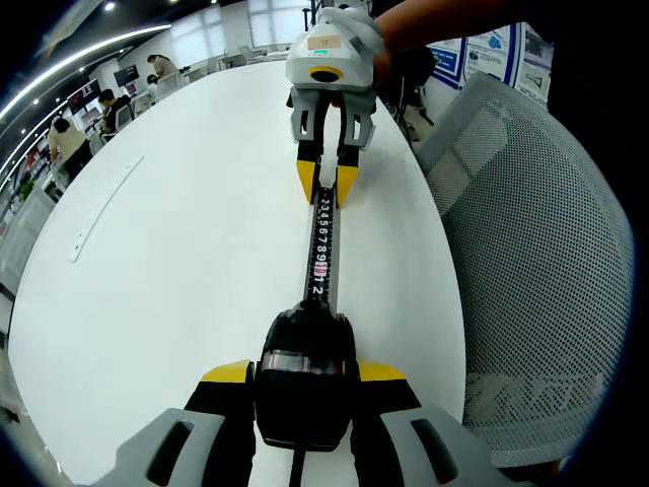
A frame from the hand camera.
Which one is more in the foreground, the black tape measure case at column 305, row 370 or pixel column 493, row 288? The black tape measure case at column 305, row 370 is closer to the camera.
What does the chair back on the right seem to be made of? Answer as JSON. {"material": "mesh"}
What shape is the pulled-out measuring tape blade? It is a long, straight, narrow strip.
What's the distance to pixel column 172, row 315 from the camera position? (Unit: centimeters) Estimated at 17.8 centimeters.
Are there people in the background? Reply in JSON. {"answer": "yes"}
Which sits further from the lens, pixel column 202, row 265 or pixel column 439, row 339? Probably pixel column 202, row 265.
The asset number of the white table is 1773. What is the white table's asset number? Asset number 1773
